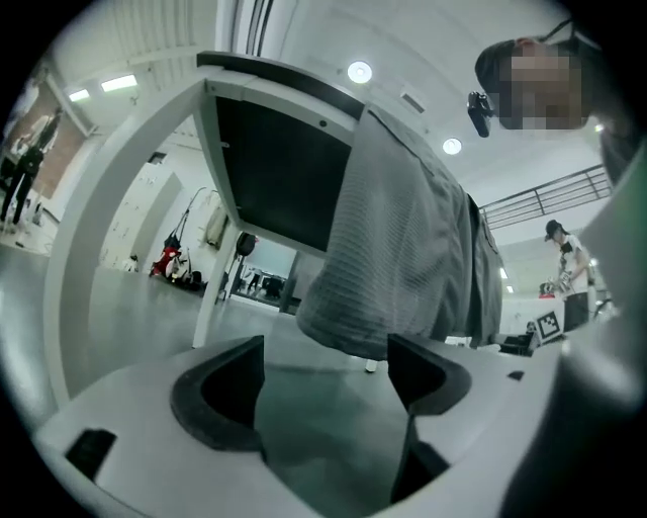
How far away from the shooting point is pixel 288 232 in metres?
0.786

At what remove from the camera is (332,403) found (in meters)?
0.516

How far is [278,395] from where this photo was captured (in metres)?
0.491

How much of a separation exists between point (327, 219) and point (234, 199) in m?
0.395

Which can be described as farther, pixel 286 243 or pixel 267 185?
pixel 286 243

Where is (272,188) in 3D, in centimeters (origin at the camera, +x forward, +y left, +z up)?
(46.6, 18.1, 24.2)

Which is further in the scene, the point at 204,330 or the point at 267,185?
the point at 204,330

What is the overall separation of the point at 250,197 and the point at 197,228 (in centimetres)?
182.7

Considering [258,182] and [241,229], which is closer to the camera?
[258,182]

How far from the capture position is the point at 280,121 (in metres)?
0.241

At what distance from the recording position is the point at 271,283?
2703mm

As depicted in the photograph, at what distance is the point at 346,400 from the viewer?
55.4 cm

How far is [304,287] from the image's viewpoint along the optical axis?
2.870 m

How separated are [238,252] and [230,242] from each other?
4.869 feet

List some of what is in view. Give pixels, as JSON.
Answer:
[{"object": "distant person", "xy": [566, 257]}]

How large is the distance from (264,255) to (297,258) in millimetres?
622

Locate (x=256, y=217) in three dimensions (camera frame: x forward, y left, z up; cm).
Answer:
(68.2, 33.9, 21.4)

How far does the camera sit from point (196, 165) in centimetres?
208.0
